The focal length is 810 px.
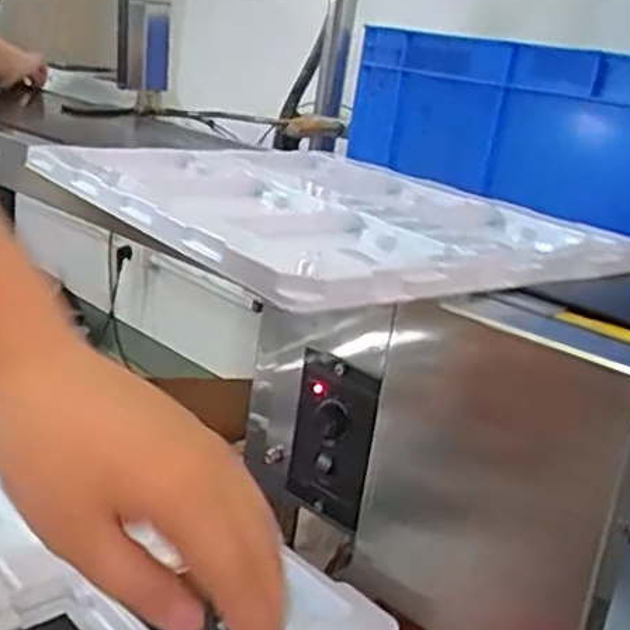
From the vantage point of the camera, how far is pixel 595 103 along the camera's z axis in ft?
2.383

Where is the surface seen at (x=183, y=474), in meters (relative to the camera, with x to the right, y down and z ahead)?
(-0.046, 0.056, 0.283)

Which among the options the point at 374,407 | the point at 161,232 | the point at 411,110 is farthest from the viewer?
the point at 411,110

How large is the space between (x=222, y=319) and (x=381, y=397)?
14.0 cm

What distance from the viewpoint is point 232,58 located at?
2026 mm

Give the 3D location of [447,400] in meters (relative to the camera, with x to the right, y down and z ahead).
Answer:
(0.073, 0.047, 0.454)

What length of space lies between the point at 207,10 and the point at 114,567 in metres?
1.914

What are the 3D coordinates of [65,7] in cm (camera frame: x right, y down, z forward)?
(-68.0, -83.7, 212.9)

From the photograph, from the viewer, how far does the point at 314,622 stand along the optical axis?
0.400 m

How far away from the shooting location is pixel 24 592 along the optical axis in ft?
1.288

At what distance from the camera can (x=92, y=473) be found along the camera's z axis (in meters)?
0.279

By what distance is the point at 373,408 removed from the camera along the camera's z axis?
1.511 ft

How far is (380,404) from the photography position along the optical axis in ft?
1.502

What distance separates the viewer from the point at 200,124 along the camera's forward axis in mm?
996

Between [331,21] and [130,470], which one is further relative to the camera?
[331,21]

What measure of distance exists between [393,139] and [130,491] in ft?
2.434

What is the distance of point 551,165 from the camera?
0.821m

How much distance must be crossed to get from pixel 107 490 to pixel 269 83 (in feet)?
6.021

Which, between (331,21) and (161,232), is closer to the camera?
(161,232)

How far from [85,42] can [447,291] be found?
80.64 inches

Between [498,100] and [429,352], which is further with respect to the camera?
[498,100]

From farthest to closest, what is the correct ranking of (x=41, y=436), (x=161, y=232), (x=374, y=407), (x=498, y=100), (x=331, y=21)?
(x=331, y=21) > (x=498, y=100) > (x=374, y=407) > (x=161, y=232) > (x=41, y=436)

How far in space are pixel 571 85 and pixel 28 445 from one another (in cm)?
61.7
